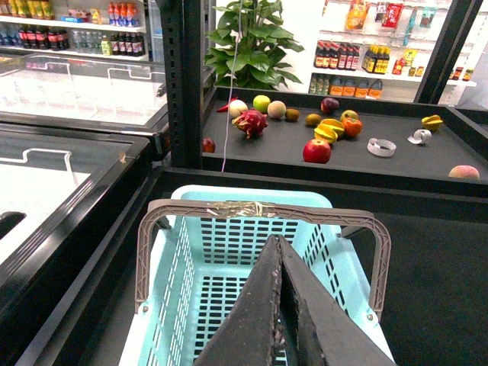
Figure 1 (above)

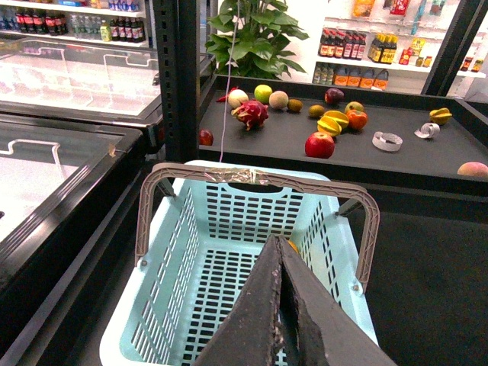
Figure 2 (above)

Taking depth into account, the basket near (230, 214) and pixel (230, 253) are 89 mm apart.
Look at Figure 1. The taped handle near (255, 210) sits 337 mm from the camera.
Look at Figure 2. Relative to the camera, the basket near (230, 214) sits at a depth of 648 mm.
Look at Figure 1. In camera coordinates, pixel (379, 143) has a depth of 1226 mm.
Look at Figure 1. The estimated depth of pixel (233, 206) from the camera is 339 mm.
